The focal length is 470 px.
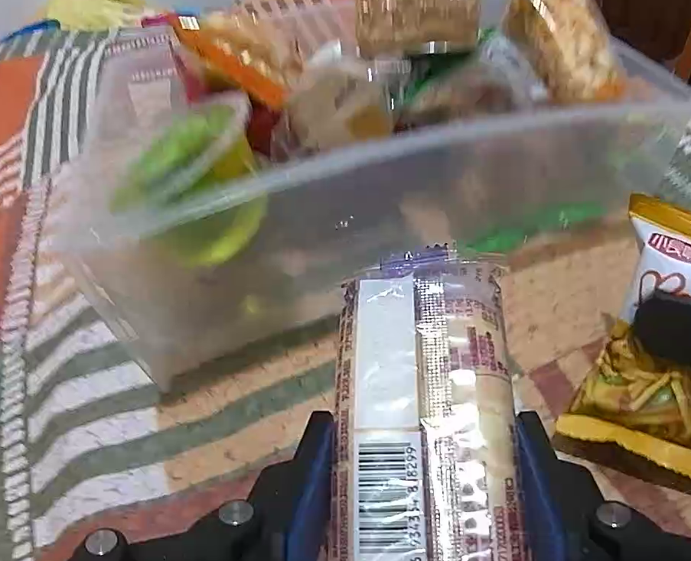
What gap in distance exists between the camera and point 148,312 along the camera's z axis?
13.8 centimetres

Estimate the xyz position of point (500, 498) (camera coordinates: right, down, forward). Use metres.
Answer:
(0.031, 0.046, 0.088)

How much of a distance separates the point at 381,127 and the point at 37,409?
7.38 inches

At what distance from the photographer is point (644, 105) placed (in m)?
0.15

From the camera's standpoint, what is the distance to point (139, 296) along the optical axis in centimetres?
13.2

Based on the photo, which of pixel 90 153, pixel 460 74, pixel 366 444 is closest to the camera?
pixel 366 444

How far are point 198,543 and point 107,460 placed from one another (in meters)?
0.10

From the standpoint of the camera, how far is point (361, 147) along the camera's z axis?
0.419 ft

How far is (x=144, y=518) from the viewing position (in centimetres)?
13.0

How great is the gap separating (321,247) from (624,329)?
9.5cm

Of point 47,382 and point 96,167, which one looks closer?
point 96,167

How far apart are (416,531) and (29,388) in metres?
0.19

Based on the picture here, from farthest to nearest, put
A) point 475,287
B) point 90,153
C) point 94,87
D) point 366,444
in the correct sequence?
1. point 94,87
2. point 90,153
3. point 475,287
4. point 366,444

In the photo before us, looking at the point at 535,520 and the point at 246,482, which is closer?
the point at 535,520

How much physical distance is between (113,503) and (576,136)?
207mm

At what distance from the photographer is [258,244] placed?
5.36 inches

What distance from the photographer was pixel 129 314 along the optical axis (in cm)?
13.6

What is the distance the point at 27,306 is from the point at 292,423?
0.17 m

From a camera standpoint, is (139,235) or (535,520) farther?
(139,235)

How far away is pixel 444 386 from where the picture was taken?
0.10 metres

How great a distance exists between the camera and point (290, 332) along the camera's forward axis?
0.17 meters

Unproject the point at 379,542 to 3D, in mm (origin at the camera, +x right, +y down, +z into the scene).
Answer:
(5, 53, 85)

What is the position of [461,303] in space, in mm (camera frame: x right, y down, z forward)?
(30, 6, 119)
